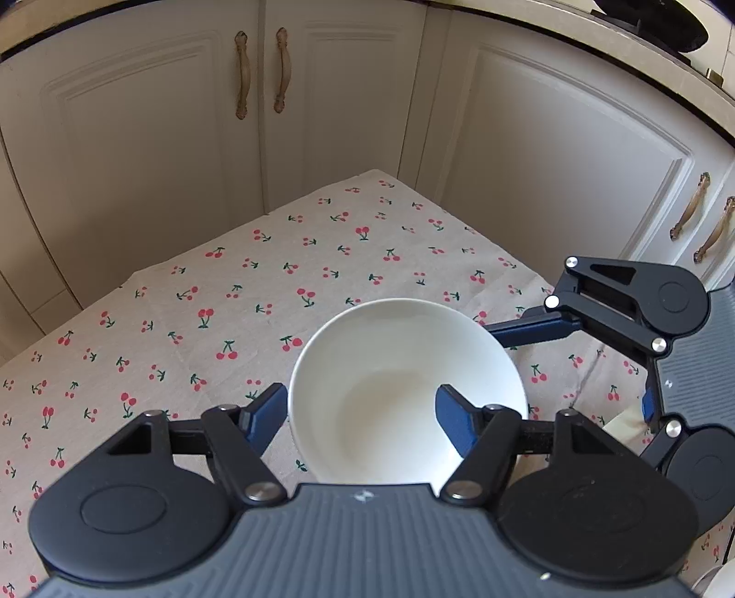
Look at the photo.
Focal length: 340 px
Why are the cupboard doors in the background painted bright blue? The cupboard doors aren't bright blue; they are a pale, whitish colour.
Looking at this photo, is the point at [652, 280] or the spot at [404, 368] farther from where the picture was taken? the spot at [404, 368]
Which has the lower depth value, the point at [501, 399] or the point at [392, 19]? the point at [501, 399]
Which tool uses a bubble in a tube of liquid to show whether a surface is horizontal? a spirit level
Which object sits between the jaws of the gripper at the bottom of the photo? a white cup or bowl
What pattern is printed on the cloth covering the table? It has a scattered pattern of small red cherries with green stems and leaves.
